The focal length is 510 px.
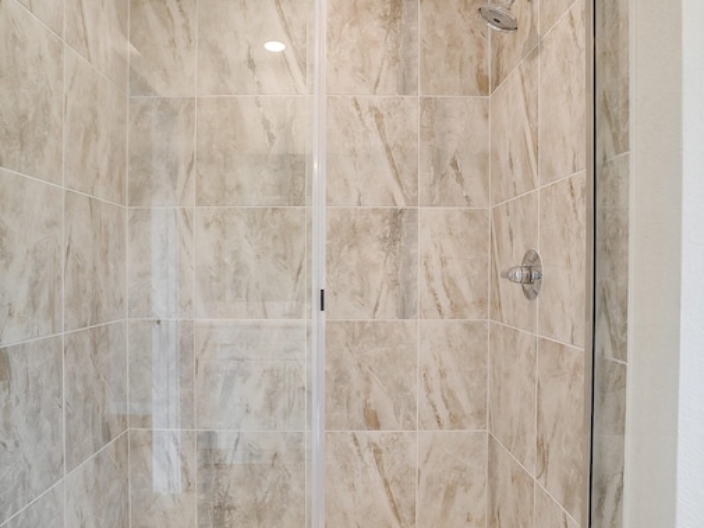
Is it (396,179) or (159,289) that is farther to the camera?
(396,179)

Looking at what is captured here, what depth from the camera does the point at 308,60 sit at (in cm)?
99

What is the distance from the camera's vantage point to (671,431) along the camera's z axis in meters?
0.55

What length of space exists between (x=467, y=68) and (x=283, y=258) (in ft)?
3.50

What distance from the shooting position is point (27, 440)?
0.86 meters

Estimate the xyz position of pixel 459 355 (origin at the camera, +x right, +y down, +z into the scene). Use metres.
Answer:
(0.35, 0.30, 1.66)

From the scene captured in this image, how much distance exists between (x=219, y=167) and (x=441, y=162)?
2.99 feet

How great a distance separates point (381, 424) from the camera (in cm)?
166

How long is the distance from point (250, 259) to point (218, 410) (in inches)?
11.3

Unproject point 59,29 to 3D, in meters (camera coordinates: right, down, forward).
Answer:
(-0.50, -0.40, 0.88)

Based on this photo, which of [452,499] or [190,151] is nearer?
[190,151]

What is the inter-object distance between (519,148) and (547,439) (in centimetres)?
76

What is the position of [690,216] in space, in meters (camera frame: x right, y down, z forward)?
(0.36, -0.05, 0.53)

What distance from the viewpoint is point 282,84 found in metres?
0.97

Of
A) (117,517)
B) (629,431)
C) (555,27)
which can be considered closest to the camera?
(629,431)

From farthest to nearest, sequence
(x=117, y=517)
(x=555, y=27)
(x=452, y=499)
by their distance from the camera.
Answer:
1. (x=452, y=499)
2. (x=555, y=27)
3. (x=117, y=517)

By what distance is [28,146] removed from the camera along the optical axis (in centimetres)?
86

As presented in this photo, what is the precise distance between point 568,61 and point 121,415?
44.9 inches

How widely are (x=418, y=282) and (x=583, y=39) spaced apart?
0.87m

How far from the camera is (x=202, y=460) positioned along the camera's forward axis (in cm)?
96

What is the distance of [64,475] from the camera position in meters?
0.90

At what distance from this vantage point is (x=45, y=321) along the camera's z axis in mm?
879

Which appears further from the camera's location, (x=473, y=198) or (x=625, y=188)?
(x=473, y=198)
